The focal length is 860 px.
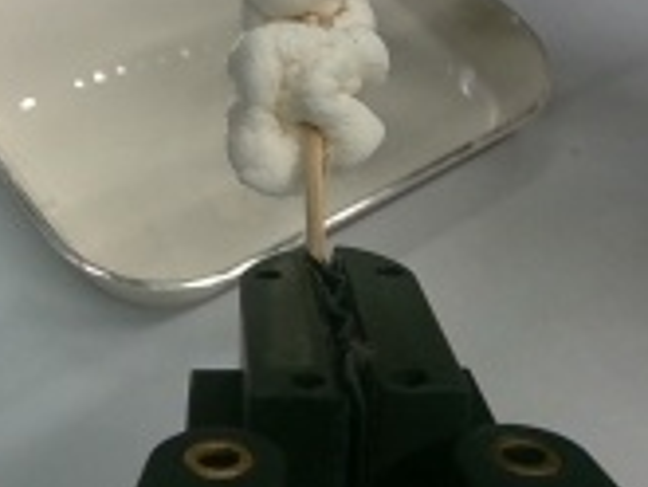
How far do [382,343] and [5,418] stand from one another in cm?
11.7

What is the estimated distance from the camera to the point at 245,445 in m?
0.074

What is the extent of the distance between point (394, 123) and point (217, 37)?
0.191 ft

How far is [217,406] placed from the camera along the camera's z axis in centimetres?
8.8

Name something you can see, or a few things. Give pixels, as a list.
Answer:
- thin wooden skewer (316, 210)

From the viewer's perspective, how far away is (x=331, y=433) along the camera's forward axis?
0.258ft

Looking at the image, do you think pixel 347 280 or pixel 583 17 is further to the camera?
pixel 583 17

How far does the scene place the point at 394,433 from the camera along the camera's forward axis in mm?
79

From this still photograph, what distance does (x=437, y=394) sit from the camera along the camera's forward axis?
0.259 ft

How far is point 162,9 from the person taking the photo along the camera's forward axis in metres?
0.256

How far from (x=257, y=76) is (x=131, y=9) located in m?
0.167

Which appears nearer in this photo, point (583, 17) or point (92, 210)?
point (92, 210)

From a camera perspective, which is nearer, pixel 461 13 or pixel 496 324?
pixel 496 324

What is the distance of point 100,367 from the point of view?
185 mm

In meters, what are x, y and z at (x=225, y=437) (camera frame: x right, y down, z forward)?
(-0.009, 0.017, 0.075)

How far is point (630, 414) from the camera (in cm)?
20.5

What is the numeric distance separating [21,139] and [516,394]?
0.139 meters

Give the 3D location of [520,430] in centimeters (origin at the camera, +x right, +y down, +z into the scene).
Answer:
(1.7, 1.7, 7.8)
